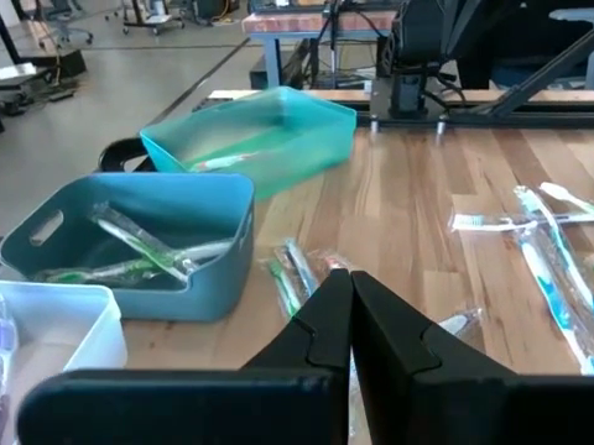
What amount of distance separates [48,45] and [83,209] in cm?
505.5

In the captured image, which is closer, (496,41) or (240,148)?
(240,148)

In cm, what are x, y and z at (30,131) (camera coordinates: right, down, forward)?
(-206.1, -70.4, 316.3)

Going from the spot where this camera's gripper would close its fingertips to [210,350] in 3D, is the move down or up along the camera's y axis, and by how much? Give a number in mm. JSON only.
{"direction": "down", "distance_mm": 87}

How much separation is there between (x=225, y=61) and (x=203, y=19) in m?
1.894

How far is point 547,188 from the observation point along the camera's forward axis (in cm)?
47.3

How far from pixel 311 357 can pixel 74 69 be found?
197.19 inches

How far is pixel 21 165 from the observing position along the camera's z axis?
8.816 feet

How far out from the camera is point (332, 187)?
531 mm

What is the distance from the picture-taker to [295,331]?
7.1 cm

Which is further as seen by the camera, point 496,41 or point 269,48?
point 496,41

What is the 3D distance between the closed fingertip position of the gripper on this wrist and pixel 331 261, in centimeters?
30.2

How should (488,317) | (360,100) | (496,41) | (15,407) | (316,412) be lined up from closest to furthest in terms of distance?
(316,412) < (15,407) < (488,317) < (360,100) < (496,41)

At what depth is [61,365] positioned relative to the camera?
13.01 inches

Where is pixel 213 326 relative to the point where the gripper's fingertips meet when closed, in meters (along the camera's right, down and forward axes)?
(-0.088, 0.072, 0.247)

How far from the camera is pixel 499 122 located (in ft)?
2.091

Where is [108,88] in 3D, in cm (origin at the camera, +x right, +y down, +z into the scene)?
(-179.7, -128.1, 388.3)

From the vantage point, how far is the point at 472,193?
495 millimetres

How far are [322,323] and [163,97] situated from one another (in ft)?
12.647

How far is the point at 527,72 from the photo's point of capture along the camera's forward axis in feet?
5.996

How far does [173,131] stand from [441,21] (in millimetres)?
417

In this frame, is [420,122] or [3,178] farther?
[3,178]

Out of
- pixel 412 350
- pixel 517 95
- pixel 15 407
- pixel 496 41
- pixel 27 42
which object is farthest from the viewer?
pixel 27 42

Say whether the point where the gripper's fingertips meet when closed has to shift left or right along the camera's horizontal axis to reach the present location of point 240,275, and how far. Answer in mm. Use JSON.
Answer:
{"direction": "left", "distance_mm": 65}

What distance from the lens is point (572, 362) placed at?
0.295 metres

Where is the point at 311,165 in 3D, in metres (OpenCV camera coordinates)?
(0.020, -0.078, 0.547)

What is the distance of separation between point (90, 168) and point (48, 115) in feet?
4.188
